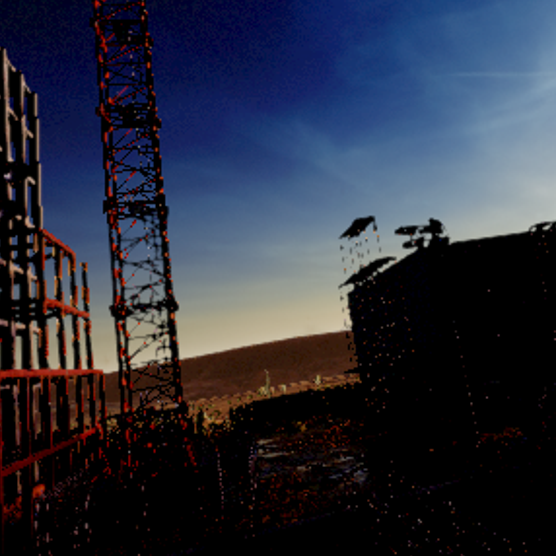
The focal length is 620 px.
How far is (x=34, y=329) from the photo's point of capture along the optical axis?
169 ft

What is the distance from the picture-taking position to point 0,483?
96.2ft

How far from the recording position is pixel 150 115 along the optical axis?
107 ft

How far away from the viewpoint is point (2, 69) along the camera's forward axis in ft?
157

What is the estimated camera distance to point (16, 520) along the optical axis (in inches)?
1601

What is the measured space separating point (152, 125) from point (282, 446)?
2663 cm

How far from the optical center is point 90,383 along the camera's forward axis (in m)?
49.6

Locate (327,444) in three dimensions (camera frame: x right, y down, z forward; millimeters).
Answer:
(3892, 11076, 45335)

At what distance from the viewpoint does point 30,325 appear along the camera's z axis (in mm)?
49575

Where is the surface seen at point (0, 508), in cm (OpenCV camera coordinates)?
(-1065, 883, 2916)

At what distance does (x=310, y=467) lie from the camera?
38174 millimetres

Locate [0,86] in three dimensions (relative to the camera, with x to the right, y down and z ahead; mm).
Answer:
(-19560, -14288, 47541)

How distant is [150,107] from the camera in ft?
106
